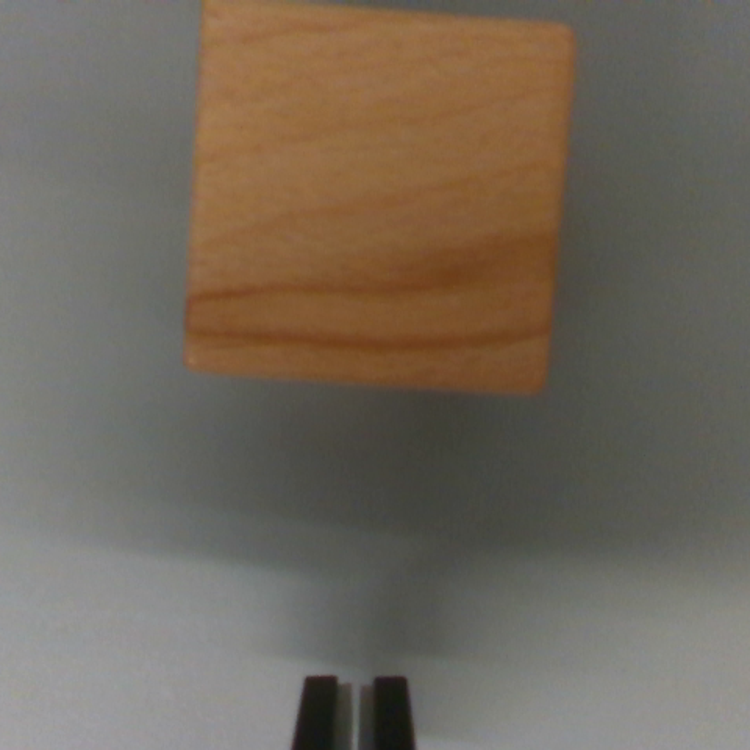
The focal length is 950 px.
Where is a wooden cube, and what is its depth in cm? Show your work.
Position in the image: (380, 149)
Edges: (194, 183), (560, 210)
Span in pixels = sqrt((560 - 194)^2 + (210 - 183)^2) = 367 px
Actual span: about 4.4 cm
Distance = focal length * actual span / span in pixels = 950 * 4.4 / 367 = 11.4 cm
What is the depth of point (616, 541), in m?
0.159
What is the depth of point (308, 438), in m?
0.157
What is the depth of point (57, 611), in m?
0.158
